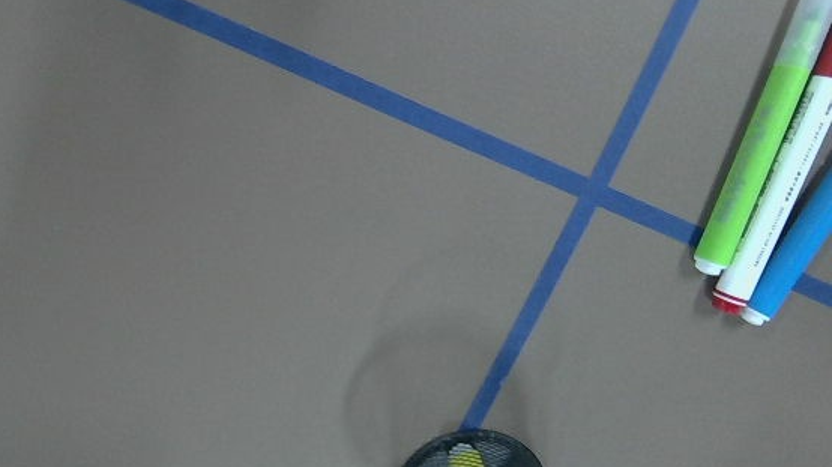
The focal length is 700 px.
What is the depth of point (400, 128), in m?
0.316
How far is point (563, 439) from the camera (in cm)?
36.4
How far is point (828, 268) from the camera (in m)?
0.344
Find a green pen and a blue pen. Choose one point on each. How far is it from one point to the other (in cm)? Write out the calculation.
Green pen: at (810, 23), depth ≈ 30.9 cm
Blue pen: at (810, 230), depth ≈ 32.7 cm
Offset in the image plane ≈ 9.2 cm
Depth offset = 32.7 - 30.9 = 1.8 cm
Total distance = √(offset in the image plane² + depth offset²) = √(9.2² + 1.8²) = 9.4 cm
